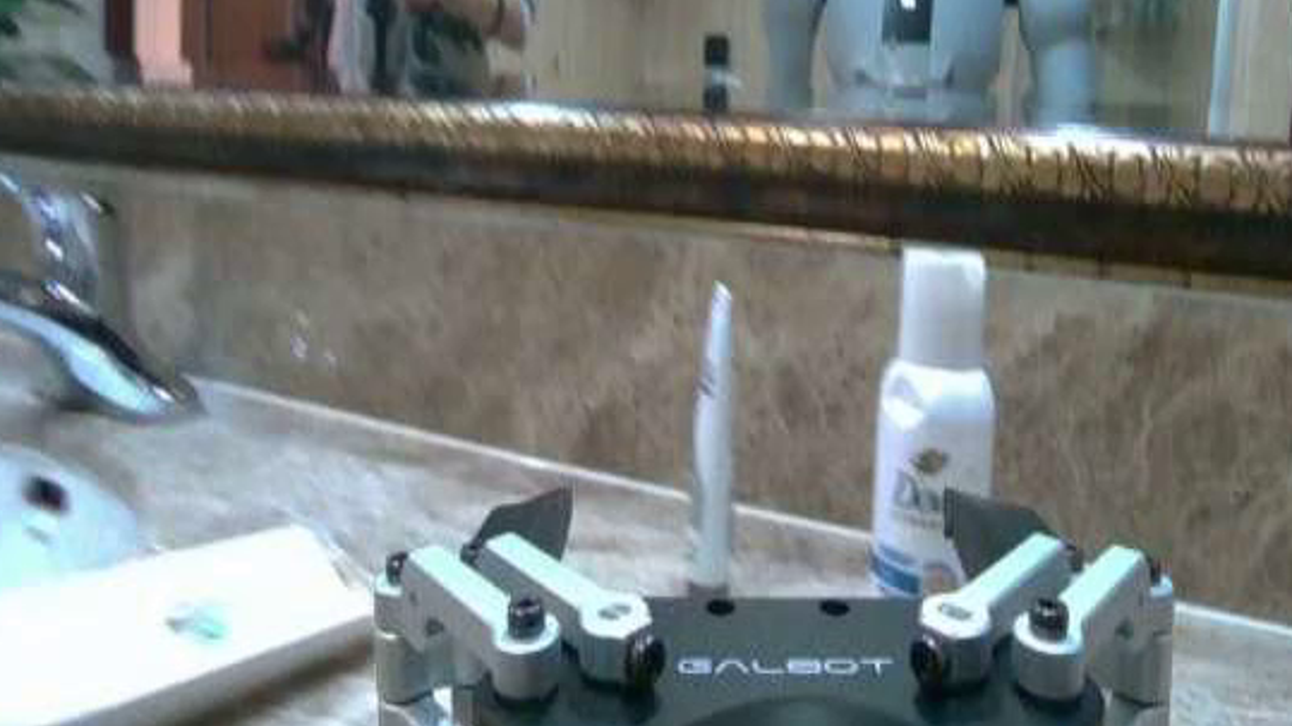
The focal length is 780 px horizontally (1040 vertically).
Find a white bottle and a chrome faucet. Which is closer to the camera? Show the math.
White bottle: at (938, 396), depth ≈ 25.5 cm
Chrome faucet: at (49, 307), depth ≈ 51.5 cm
Compare the depths: 25.5 < 51.5
Answer: white bottle
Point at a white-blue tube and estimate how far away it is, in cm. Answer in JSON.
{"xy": [715, 386], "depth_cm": 35.0}
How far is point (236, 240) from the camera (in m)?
0.615
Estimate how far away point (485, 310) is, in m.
0.536
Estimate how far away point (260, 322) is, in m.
0.608
